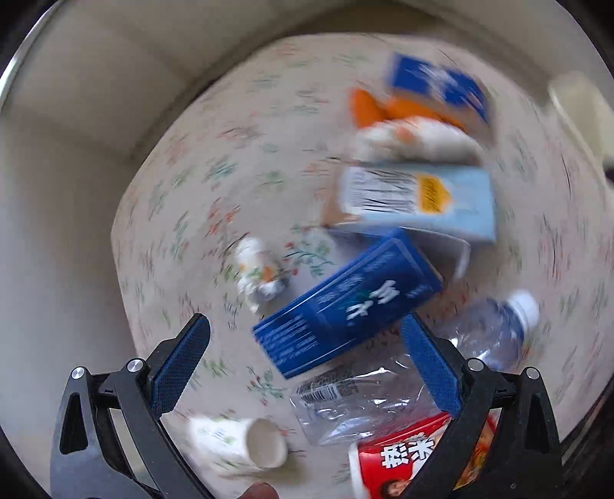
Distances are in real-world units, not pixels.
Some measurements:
distance between point 321,424 and point 412,337 = 13.2 centimetres
Euclidean distance point 442,248 to point 270,187 = 14.3 centimetres
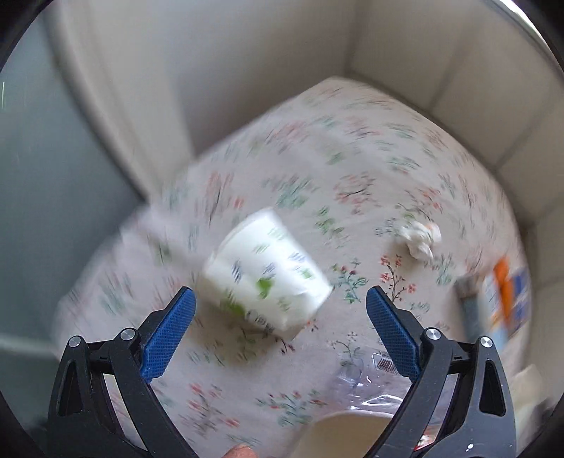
distance between point 267,290 and point 244,236 = 4.2 centimetres
Euclidean distance point 310,381 to point 271,197 = 18.2 centimetres
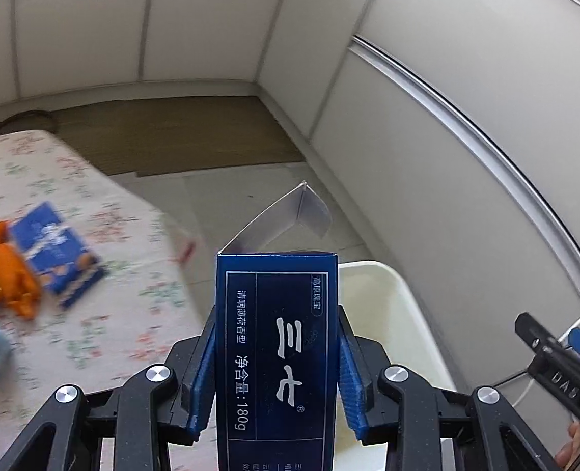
distance between point 466,403 and point 197,296 = 53.6 centimetres
Euclidean distance point 377,224 to point 422,223 = 12.5 centimetres
